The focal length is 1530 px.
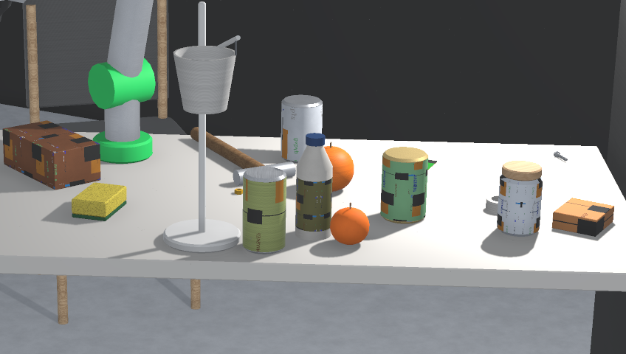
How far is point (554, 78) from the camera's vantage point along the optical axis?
5268 millimetres

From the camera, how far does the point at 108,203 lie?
246.0 cm

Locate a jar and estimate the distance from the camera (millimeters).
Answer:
[520, 198], 2410 millimeters

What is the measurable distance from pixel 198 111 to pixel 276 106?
3.600m

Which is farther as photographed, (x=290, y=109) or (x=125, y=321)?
(x=125, y=321)

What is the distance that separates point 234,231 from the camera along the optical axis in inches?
93.97

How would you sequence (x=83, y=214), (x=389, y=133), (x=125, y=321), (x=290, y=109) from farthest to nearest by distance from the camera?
(x=389, y=133)
(x=125, y=321)
(x=290, y=109)
(x=83, y=214)

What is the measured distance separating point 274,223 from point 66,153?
1.521ft

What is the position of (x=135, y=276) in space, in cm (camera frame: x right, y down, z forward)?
(-26.8, 15.0, 231.3)

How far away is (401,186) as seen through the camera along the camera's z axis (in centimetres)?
245.7

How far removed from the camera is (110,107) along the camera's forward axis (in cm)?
271.5

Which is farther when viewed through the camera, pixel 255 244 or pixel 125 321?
pixel 125 321

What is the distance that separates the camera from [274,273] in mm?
2307

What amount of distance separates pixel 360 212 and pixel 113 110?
0.589 metres

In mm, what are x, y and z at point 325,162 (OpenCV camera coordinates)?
(20, -22, 2371)

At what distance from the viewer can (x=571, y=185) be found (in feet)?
8.815

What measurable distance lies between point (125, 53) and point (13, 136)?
24.4 centimetres

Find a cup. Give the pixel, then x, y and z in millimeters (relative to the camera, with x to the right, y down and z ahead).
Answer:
[204,77], at (-152, -140, 2163)

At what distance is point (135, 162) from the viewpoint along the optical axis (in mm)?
2753
